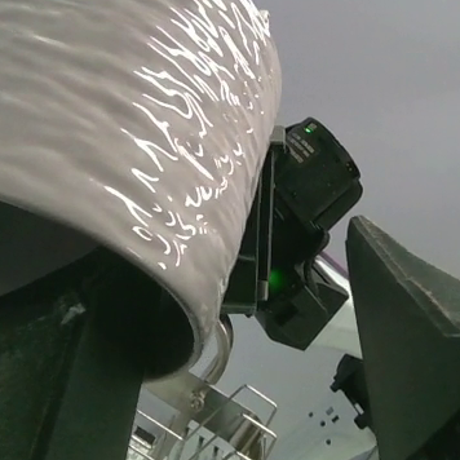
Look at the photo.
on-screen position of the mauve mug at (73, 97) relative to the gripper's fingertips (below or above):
above
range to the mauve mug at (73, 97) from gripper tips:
0.076 m
